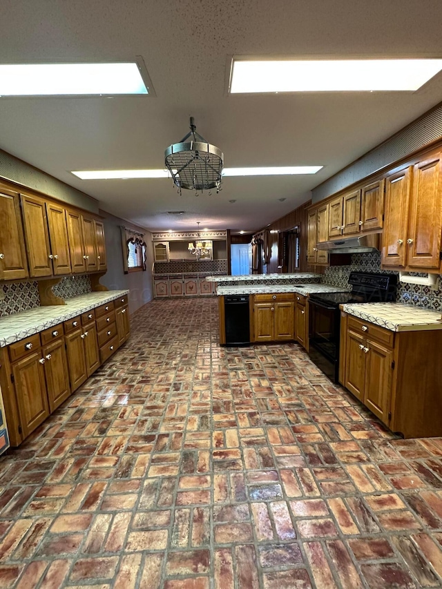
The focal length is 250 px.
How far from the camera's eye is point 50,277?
2820 millimetres

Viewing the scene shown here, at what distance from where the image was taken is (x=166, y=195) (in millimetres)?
4160

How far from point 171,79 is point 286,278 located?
3578 mm

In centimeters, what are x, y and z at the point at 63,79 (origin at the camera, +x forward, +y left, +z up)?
(151, 97, 133)

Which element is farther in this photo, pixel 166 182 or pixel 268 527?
pixel 166 182

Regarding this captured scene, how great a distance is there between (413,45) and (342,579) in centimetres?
268

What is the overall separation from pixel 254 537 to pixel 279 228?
682 centimetres

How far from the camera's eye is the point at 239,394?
8.70 feet

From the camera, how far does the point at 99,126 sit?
202 cm

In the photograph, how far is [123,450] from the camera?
1.90 metres

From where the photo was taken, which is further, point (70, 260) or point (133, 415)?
point (70, 260)

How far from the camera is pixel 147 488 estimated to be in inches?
61.7

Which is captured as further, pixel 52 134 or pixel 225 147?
pixel 225 147

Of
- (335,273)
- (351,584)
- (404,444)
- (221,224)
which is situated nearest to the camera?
(351,584)

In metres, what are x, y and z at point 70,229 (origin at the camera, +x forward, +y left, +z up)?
(3.24, 1.99, 0.86)

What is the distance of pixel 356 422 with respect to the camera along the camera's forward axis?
2143 millimetres

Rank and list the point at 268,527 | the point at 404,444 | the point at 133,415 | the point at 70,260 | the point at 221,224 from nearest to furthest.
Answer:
the point at 268,527 → the point at 404,444 → the point at 133,415 → the point at 70,260 → the point at 221,224

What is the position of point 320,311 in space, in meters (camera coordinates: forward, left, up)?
(3.10, -1.25, -0.22)

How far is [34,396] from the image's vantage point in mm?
2098

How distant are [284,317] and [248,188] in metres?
2.17

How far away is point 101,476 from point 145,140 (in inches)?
108

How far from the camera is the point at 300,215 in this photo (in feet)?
17.7

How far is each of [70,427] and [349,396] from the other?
8.87ft
